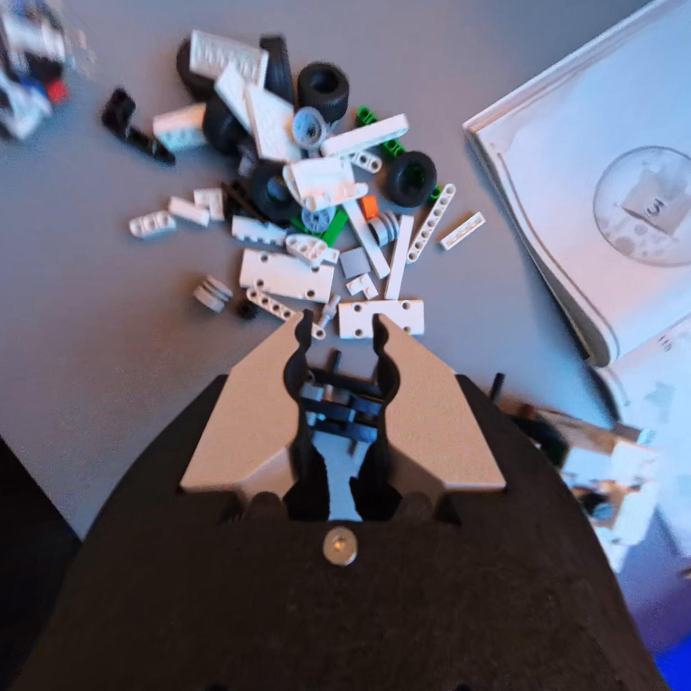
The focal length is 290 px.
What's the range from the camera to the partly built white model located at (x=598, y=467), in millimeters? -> 152
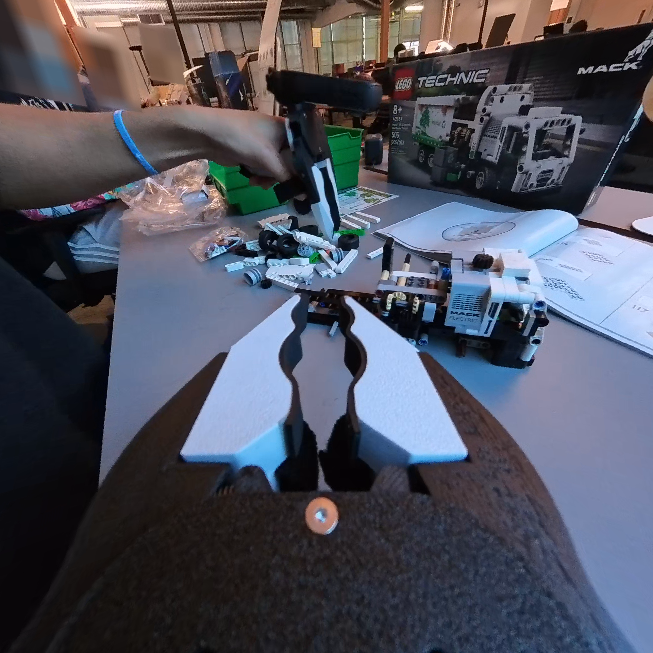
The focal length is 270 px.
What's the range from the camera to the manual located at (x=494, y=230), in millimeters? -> 345
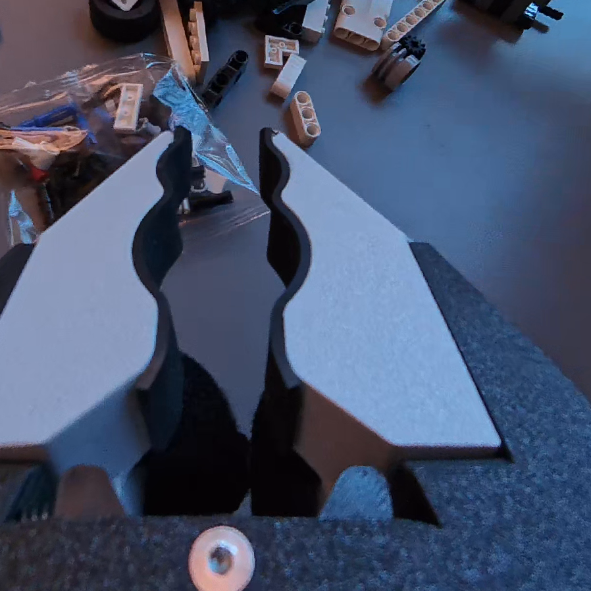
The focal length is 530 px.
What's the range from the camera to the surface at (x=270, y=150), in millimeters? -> 122
